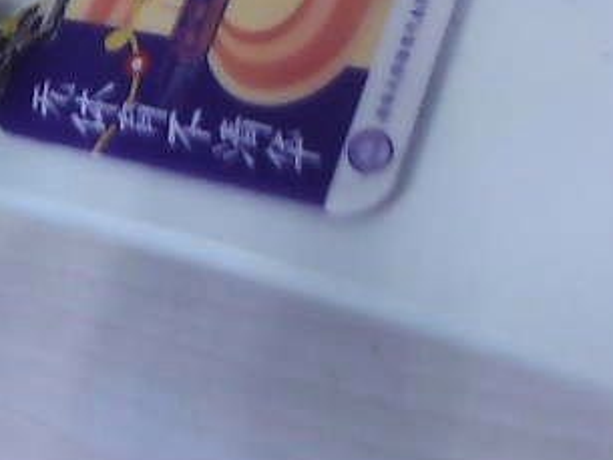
* **camera depth of the point at (149, 141):** 22.0 centimeters.
* **which farther the point at (268, 201) or the point at (149, 312):** The point at (149, 312).
* **the point at (91, 35) depth (from camera):** 23.5 centimeters.
* **real distance the point at (298, 19) to the point at (149, 141):** 4.6 centimeters.
* **the point at (216, 167) distance to camera:** 21.2 centimeters.
